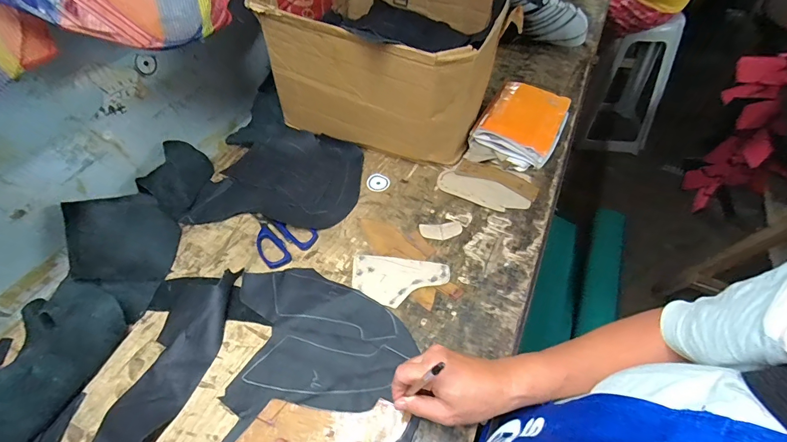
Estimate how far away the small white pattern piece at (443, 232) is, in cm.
56.9
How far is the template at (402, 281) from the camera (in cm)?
51.4
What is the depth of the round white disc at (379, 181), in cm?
64.7
